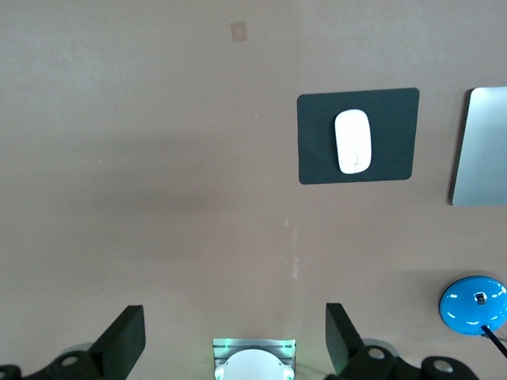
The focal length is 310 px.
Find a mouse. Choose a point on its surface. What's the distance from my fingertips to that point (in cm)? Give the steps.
Where the fingertips would meet: at (236, 309), depth ≈ 16.4 cm
Mouse: at (351, 122), depth ≈ 52.4 cm
Forward = object depth - fingertip depth = 52.4 - 16.4 = 36.0 cm
Right of the fingertips ≈ 17.3 cm
Down from the fingertips ≈ -18.4 cm
Total distance = √(forward² + right² + down²) = √(36.0² + 17.3² + (-18.4)²) = 44.0 cm
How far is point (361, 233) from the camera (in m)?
0.607
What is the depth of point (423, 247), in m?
0.611
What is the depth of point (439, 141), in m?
0.539
